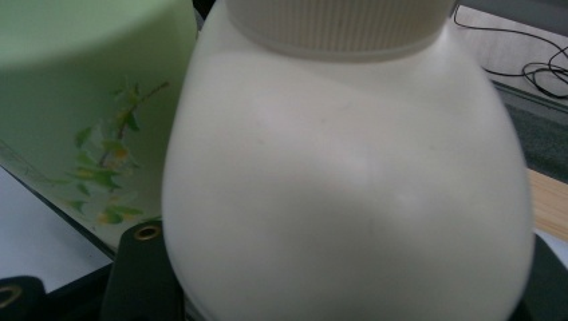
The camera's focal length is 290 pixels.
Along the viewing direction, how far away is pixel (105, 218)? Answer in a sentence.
Along the camera's viewing axis, pixel (105, 218) is 11.2 centimeters out.
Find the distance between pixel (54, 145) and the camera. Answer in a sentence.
The distance from the camera to pixel (54, 145) is 7.9 centimeters.
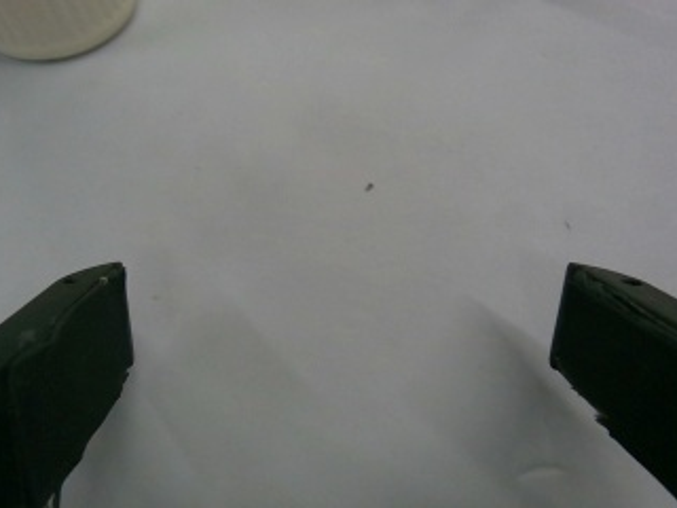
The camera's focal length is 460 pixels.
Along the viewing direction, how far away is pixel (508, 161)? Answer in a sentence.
Along the camera's viewing axis, pixel (508, 161) is 13.5 centimeters out.
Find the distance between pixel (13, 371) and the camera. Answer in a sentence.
The distance from the camera to pixel (13, 371) is 5.3 centimeters.
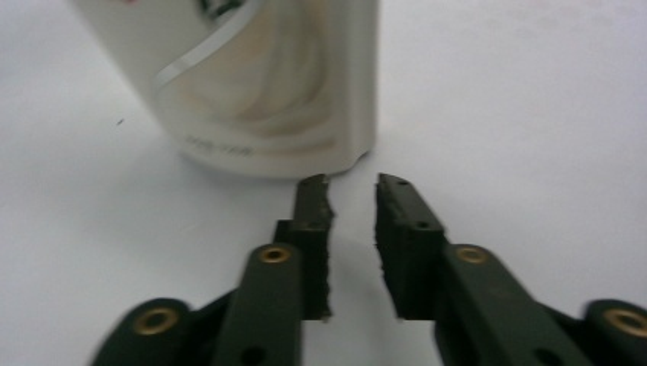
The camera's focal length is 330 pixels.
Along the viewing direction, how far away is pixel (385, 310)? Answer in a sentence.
Along the camera's viewing axis, pixel (385, 310) is 12.4 centimeters out.
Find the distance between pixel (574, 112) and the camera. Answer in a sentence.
The distance from the camera to pixel (574, 112) is 16.3 centimeters.
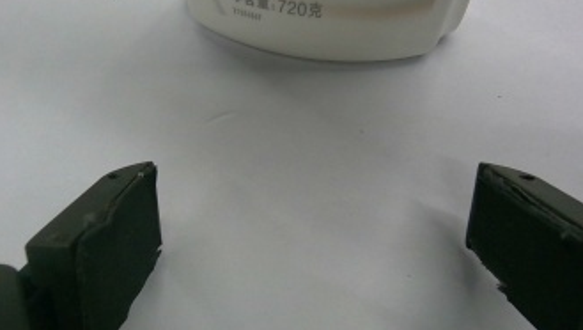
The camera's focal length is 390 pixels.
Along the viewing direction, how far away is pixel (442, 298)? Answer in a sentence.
Along the camera's viewing axis, pixel (442, 298) is 10.3 centimeters out.
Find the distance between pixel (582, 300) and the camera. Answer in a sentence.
The distance from the camera to pixel (582, 300) is 6.4 centimeters.
